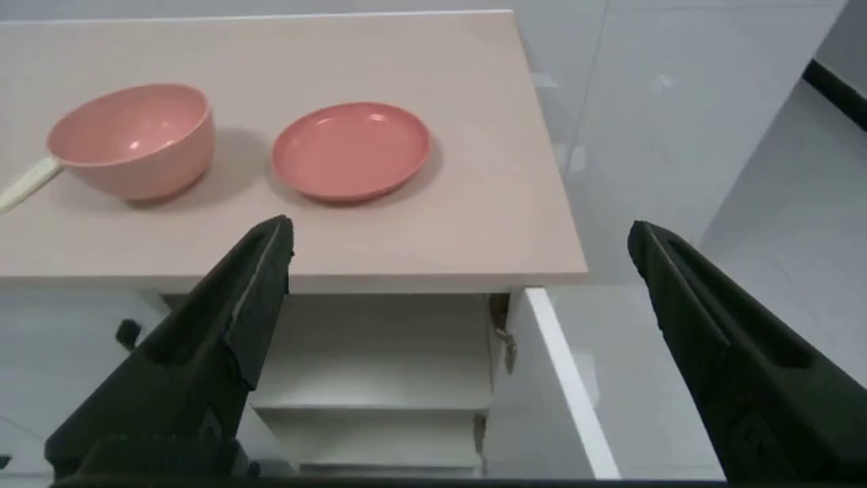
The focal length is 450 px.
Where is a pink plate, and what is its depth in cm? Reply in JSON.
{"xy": [351, 149], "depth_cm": 49.4}
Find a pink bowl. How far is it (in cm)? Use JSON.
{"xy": [133, 138], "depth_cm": 48.5}
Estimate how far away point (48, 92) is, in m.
0.593
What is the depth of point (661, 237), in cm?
11.3
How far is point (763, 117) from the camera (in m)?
0.930
